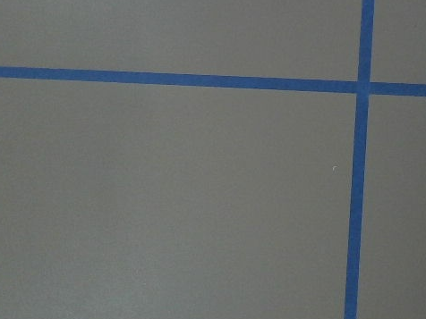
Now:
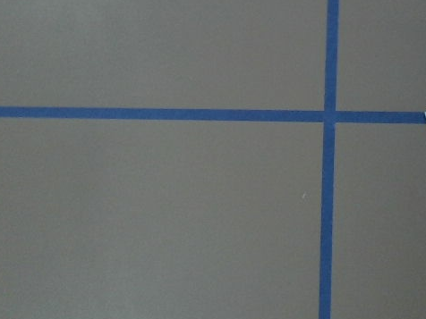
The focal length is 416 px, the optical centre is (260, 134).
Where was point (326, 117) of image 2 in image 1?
[359, 88]
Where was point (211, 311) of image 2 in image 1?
[234, 285]
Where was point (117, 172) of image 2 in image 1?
[140, 140]
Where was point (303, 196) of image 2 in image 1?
[333, 169]
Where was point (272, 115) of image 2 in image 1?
[303, 85]
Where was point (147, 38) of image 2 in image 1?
[174, 1]
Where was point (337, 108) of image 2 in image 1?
[372, 79]
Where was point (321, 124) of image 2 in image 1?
[354, 95]
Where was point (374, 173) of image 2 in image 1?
[408, 148]
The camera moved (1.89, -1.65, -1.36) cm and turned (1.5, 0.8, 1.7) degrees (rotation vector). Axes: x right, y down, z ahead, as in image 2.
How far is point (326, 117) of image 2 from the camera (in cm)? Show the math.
Same point in image 1: (359, 88)
Lens distortion: small
With the camera's turn undone = (359, 88) rotated by (-1.5, -0.8, -1.7) degrees = (351, 96)
Parallax in x = 351 - 326 = 25 px
Pixels from centre = 351 - 260 = 91 px
Depth = (focal length * move right - pixels from centre * move ahead) / parallax = (416 * 1.89 - 91 * (-1.36)) / 25 = (786.24 - (-123.76)) / 25 = 910 / 25 = 36.4 cm
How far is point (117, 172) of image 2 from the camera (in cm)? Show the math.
Same point in image 1: (140, 140)
Lens distortion: small
With the camera's turn undone = (140, 140) rotated by (-1.5, -0.8, -1.7) degrees = (134, 155)
Parallax in x = 134 - 117 = 17 px
Pixels from centre = 134 - 260 = -126 px
Depth = (focal length * move right - pixels from centre * move ahead) / parallax = (416 * 1.89 - (-126) * (-1.36)) / 17 = (786.24 - 171.36) / 17 = 614.88 / 17 = 36.2 cm
